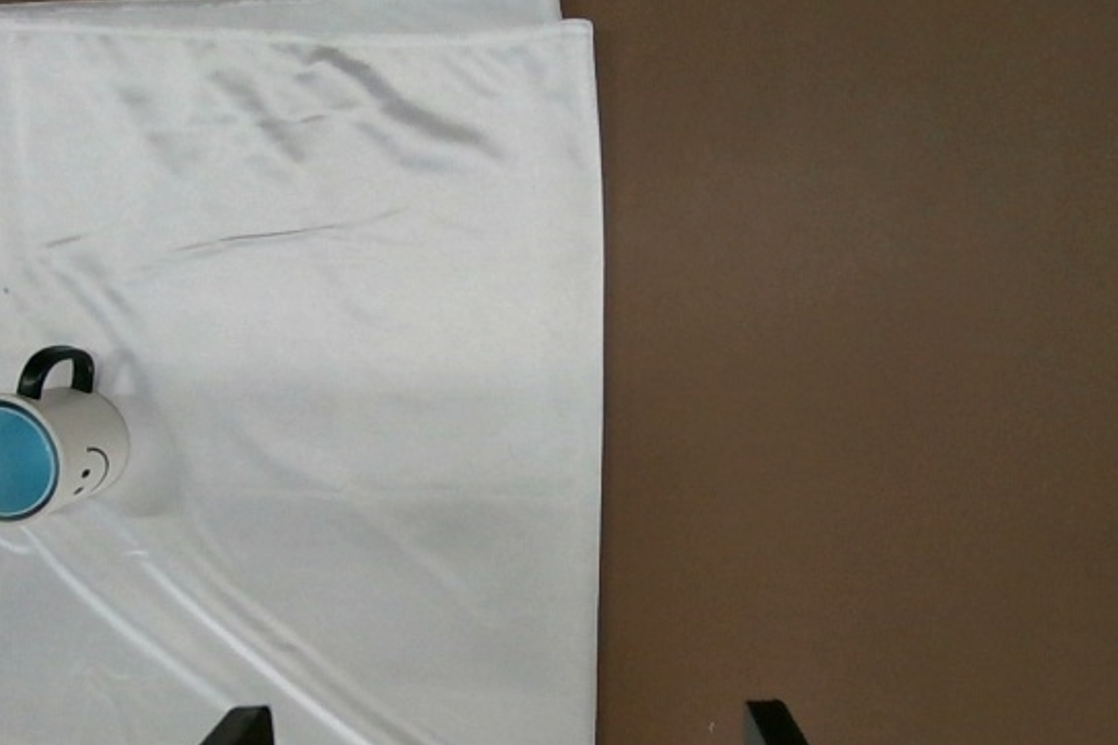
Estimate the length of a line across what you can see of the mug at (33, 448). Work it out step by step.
Real size ≈ 8.3 cm
Edges: (6, 395), (63, 505)
Size in pixels = √((63 − 6)² + (505 − 395)²) = 124 px
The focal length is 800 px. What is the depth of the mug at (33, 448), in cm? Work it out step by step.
Depth = focal length × real size ÷ size in pixels = 800 × 8.3 ÷ 124 = 53.5 cm
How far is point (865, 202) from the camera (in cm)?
56.1
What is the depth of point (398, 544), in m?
0.62
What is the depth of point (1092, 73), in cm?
53.8
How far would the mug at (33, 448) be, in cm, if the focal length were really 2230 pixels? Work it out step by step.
Depth = focal length × real size ÷ size in pixels = 2230 × 8.3 ÷ 124 = 149.3 cm
